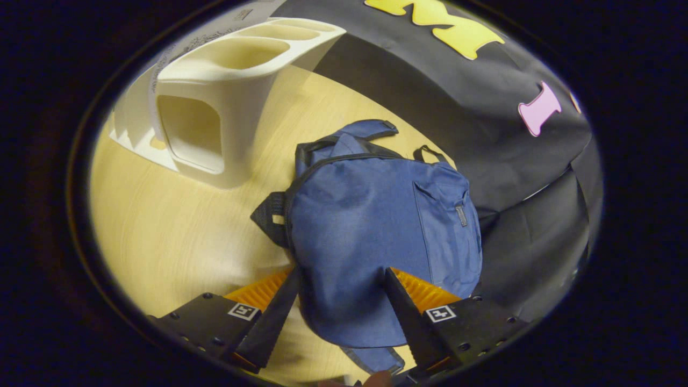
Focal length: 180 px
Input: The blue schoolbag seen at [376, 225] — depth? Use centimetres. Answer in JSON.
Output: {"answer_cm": 17.9}
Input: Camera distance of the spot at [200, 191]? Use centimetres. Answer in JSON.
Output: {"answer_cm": 15.1}
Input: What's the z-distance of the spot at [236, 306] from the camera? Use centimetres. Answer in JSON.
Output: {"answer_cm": 6.8}
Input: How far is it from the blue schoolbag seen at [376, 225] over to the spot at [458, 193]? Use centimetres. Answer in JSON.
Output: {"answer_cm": 21.5}
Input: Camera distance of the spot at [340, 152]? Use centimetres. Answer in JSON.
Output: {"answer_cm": 20.0}
